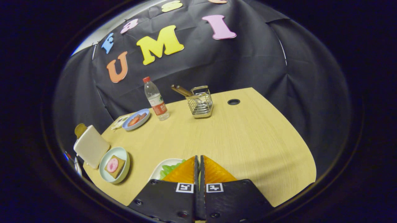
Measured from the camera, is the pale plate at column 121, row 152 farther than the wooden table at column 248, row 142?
Yes.
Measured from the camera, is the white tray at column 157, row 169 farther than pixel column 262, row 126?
No.
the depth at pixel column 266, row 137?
20.7 cm.
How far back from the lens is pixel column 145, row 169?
20.5 cm.
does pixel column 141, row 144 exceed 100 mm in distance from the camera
Yes.
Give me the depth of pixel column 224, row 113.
36.5 cm.
